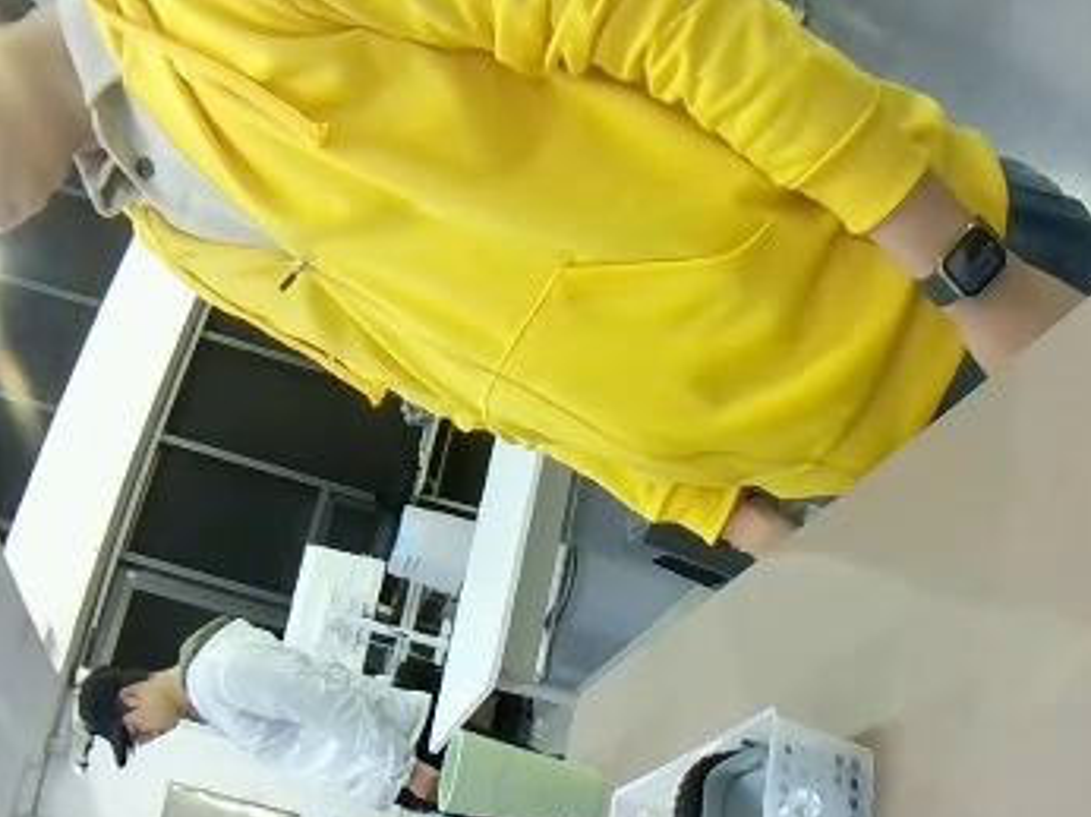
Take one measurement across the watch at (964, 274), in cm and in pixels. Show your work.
True size ≈ 5.8 cm
Edges: (939, 305), (998, 235)
Size in pixels = sqrt((998 - 939)^2 + (305 - 235)^2) = 92 px
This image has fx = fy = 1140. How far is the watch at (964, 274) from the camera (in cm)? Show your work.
Distance = focal length * true size / size in pixels = 1140 * 5.8 / 92 = 71.9 cm
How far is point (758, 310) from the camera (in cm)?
75.9
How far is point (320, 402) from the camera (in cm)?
582.4
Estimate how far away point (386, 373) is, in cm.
86.5
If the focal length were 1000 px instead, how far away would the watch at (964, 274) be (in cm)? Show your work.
Distance = focal length * true size / size in pixels = 1000 * 5.8 / 92 = 63.0 cm
